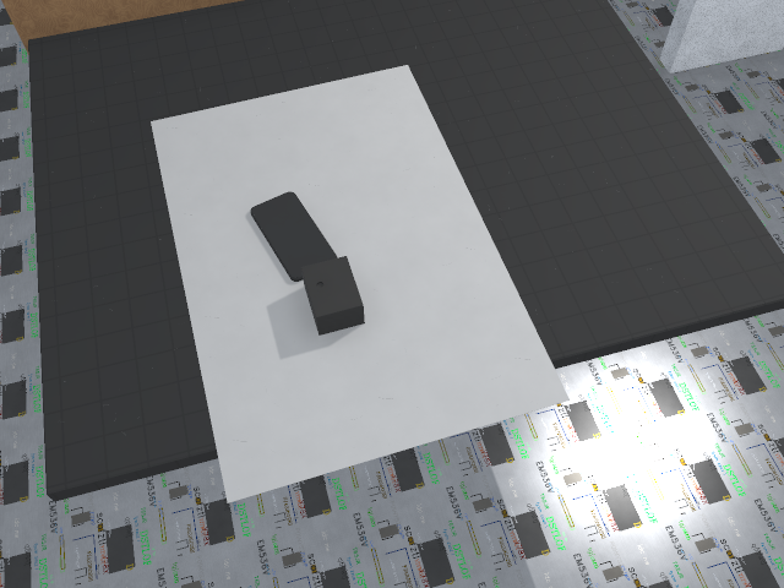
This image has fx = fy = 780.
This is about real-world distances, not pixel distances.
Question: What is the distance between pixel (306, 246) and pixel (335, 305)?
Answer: 14 cm.

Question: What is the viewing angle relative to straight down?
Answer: 33°.

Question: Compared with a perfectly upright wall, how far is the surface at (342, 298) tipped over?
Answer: 90°.

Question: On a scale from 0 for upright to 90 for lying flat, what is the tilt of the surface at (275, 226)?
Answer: 90°.

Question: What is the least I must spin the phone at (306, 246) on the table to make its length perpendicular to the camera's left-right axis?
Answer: 29°.

